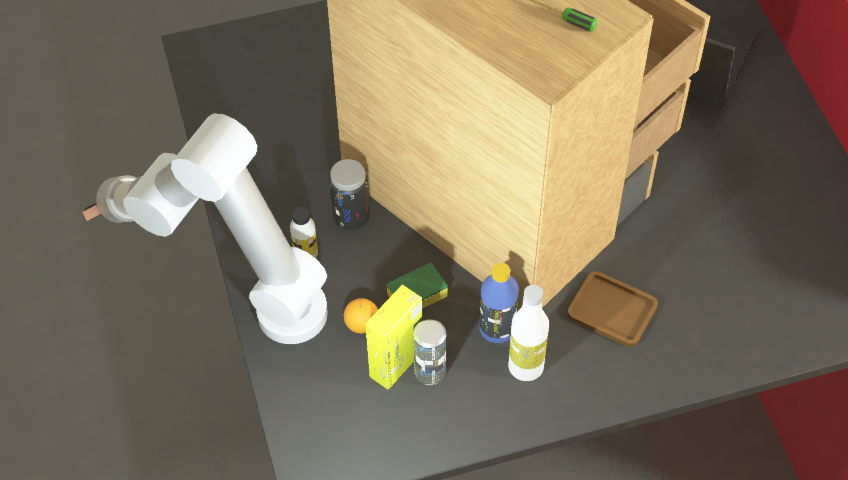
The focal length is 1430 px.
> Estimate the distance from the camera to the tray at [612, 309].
2.50 meters
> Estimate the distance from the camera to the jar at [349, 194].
2.50 meters
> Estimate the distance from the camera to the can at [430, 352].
2.32 meters
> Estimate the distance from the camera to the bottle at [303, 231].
2.49 meters
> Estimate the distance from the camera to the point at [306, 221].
2.47 meters
